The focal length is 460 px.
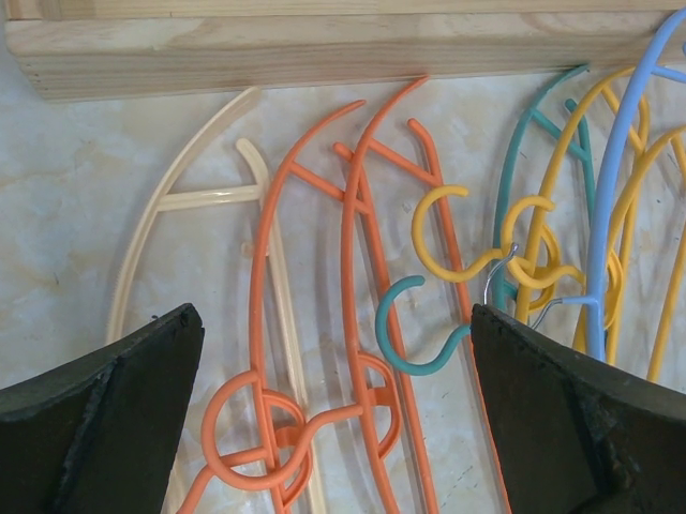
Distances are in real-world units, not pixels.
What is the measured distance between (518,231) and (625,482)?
11.04 inches

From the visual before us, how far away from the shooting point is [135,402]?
0.099 metres

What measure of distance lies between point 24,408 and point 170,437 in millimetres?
58

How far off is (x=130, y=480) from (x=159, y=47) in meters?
0.201

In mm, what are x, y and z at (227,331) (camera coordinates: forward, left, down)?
(267, 67, 43)

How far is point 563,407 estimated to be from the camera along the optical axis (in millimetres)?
90

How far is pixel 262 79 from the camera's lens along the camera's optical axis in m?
0.277

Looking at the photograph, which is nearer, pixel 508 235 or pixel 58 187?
pixel 58 187

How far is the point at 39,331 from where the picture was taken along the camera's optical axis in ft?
0.783

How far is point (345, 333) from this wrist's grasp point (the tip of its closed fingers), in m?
0.122

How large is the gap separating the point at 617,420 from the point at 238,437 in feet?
0.753

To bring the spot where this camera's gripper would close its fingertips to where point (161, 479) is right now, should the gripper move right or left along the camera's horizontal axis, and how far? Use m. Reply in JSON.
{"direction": "left", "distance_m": 0.043}

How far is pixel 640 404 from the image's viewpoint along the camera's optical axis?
0.239 ft

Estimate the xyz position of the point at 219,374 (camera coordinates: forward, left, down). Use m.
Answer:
(0.263, 0.071, 0.067)

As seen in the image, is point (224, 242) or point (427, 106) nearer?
point (224, 242)

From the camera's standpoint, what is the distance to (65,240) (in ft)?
0.810

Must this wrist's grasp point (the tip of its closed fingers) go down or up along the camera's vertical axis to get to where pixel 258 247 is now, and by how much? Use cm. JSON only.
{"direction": "up", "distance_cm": 2.4}

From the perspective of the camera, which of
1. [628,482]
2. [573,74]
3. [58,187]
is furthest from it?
[573,74]

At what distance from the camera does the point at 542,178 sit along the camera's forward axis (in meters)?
0.346

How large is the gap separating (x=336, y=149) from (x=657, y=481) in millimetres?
249

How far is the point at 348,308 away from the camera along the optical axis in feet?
0.879

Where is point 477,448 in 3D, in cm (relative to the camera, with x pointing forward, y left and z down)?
(30.6, -8.9, 12.6)

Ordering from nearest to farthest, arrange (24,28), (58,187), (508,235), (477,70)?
(24,28) → (58,187) → (508,235) → (477,70)

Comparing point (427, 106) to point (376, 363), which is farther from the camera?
point (427, 106)

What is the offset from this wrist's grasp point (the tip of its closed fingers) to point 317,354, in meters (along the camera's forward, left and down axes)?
(0.132, 0.013, 0.040)

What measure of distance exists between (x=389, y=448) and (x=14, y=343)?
8.21 inches

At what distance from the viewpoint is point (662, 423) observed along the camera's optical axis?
0.206ft
